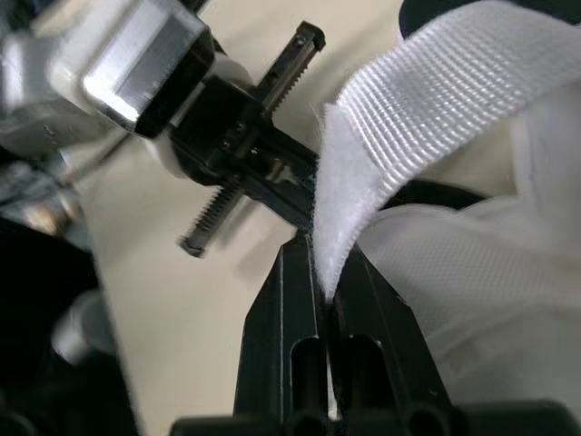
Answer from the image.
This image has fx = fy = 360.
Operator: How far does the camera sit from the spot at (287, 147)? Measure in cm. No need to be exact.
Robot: 16 centimetres
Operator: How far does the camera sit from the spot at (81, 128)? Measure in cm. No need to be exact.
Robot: 21 centimetres
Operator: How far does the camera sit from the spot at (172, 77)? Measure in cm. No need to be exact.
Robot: 11 centimetres
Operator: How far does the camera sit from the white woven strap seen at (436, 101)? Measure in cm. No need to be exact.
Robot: 6 centimetres
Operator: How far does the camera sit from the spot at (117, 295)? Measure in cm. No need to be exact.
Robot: 24 centimetres
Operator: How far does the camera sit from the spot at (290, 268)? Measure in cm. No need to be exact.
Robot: 7 centimetres
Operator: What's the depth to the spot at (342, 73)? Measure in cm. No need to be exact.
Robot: 22 centimetres
